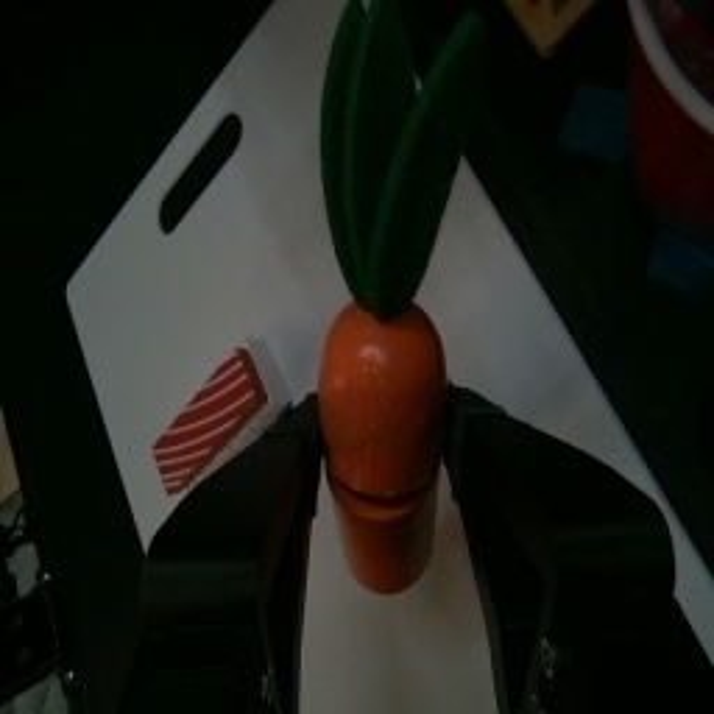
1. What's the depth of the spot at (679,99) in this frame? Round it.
About 10 centimeters from the camera.
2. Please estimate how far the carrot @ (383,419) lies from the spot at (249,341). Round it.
About 15 centimeters apart.
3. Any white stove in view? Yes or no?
No.
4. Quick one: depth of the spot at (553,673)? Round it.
Looks like 8 centimeters.
